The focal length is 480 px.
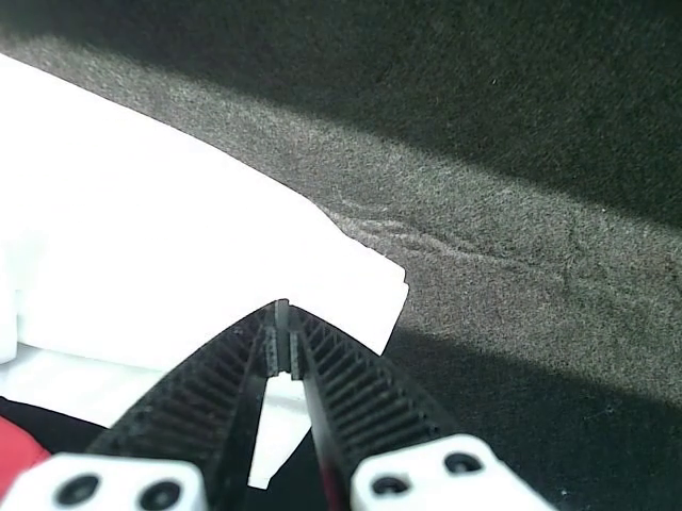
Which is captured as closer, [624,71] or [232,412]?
[232,412]

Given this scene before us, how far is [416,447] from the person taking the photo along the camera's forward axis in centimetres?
8.2

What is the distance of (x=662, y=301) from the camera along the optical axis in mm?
230

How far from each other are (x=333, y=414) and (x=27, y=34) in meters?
0.180

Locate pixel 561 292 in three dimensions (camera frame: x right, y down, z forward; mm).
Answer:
(108, 21, 227)

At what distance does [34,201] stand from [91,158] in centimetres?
2.8

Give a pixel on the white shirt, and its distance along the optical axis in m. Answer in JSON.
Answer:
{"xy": [161, 245], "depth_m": 0.199}

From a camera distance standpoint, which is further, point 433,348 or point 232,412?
point 433,348

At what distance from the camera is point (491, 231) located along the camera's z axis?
8.48 inches

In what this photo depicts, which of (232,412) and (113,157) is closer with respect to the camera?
(232,412)

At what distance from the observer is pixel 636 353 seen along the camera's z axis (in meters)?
0.238

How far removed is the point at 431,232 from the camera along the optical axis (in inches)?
8.40

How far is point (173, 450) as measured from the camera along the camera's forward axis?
0.081 metres

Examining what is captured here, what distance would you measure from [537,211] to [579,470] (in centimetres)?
14.7

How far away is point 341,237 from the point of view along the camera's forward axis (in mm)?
206

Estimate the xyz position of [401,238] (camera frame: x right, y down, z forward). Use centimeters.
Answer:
(3.1, -0.4, 21.3)

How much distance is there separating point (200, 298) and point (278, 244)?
0.041 metres

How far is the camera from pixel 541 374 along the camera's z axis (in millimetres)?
240
